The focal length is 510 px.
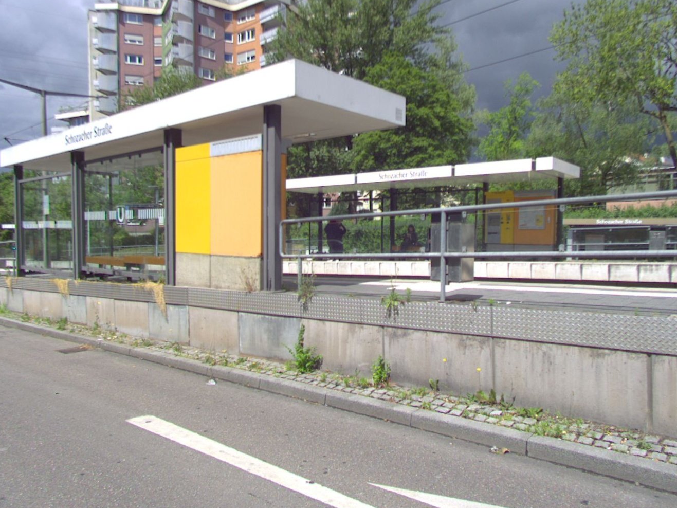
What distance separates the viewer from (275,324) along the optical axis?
6372 millimetres

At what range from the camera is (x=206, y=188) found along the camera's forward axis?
24.0ft

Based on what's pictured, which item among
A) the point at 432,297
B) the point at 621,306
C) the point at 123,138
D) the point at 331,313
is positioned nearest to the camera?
the point at 621,306

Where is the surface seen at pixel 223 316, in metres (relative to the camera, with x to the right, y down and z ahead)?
(-1.58, 0.84, 7.02)

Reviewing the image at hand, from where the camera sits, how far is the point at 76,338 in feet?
29.0

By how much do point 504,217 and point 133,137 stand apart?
11.0 m

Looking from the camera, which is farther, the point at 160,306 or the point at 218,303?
the point at 160,306

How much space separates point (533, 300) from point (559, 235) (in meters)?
11.1

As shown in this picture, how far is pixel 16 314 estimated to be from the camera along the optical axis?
12.3 metres

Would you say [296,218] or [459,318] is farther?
[296,218]

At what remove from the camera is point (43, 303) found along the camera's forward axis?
11443 mm

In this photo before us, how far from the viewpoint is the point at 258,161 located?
258 inches

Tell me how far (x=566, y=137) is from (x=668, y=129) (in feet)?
24.6

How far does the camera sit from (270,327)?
6380 mm

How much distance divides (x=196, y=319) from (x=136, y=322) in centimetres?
175

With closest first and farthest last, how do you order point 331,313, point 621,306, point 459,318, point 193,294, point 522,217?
point 621,306, point 459,318, point 331,313, point 193,294, point 522,217

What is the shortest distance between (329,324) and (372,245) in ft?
83.2

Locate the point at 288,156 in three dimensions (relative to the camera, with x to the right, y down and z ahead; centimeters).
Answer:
(-68, -130, 699)

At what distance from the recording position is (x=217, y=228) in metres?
7.16

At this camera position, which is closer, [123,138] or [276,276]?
[276,276]

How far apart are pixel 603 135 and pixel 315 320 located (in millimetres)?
38056

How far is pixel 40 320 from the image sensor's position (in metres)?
11.2

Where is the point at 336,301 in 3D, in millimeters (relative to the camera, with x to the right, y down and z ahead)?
(-24, 511, 5671)
